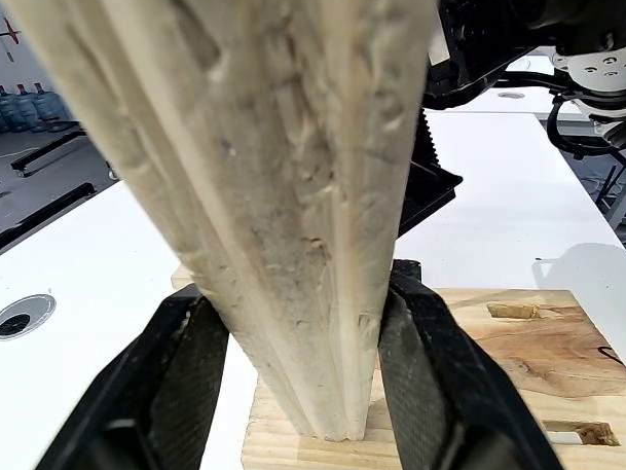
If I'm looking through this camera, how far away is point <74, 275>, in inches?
12.0

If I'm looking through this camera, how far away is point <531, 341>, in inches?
7.9

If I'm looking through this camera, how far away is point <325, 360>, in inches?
3.3

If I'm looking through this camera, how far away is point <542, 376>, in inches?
7.2

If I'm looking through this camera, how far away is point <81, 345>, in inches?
9.6

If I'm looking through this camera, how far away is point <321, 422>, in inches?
4.7

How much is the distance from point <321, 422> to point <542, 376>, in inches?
5.8

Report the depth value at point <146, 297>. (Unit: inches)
11.1

